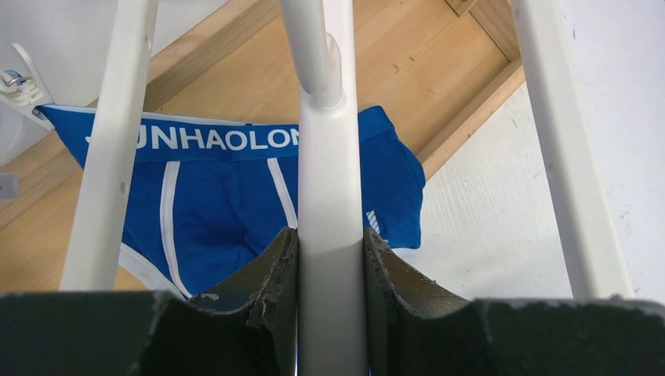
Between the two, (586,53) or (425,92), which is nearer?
(425,92)

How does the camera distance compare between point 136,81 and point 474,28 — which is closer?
point 136,81

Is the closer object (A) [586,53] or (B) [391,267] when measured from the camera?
(B) [391,267]

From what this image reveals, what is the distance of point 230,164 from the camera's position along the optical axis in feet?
1.03

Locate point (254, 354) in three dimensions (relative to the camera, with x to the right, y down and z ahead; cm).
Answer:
(-1.4, 2.7, 6.1)

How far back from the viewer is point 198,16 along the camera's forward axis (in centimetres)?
33.9

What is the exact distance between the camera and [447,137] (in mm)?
330

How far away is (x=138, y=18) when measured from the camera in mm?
142

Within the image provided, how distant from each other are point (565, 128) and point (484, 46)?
0.31 meters

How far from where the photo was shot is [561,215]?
0.13 m

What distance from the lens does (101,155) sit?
0.13 m

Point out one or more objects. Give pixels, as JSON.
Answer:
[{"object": "clip", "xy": [17, 84]}]

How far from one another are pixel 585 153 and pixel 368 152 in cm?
21.2

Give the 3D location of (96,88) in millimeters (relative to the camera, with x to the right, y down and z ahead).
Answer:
(-223, -108, 315)

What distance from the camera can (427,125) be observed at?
373mm

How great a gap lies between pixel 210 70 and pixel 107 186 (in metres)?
0.24

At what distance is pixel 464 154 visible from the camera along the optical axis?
39.3 cm

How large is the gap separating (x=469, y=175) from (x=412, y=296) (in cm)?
35.0
